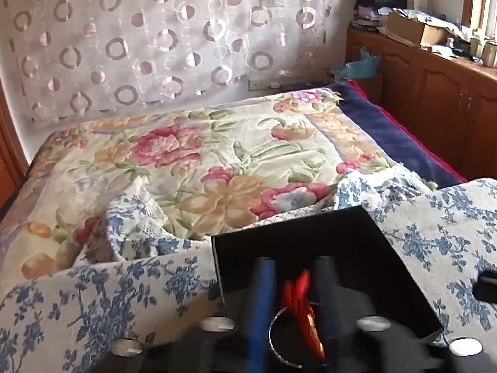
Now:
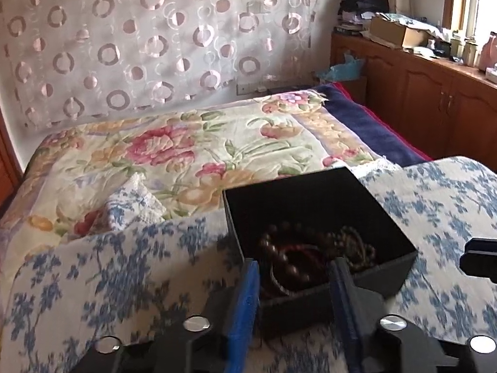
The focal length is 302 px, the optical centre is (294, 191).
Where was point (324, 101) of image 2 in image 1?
[338, 100]
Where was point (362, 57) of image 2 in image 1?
[378, 54]
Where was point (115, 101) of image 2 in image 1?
[123, 96]
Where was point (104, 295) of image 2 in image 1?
[85, 343]
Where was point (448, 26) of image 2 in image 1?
[468, 24]
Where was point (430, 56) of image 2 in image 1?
[449, 55]
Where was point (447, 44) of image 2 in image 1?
[467, 43]
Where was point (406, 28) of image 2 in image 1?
[424, 25]
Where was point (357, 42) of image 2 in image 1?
[374, 38]
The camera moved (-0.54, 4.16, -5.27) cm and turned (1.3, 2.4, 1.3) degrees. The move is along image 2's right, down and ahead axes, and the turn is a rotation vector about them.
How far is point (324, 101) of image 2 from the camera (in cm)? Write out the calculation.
Same point in image 1: (338, 100)
Lens distortion: small
Without the rotation = (338, 100) rotated by (-1.3, -2.4, -1.3) degrees = (323, 107)
Disparity in y = 107 - 101 = 6 px, too small to triangulate
Estimated depth ≈ 137.8 cm
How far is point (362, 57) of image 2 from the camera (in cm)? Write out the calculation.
Same point in image 1: (378, 54)
Lens distortion: too large to triangulate
Estimated depth ≈ 186.4 cm
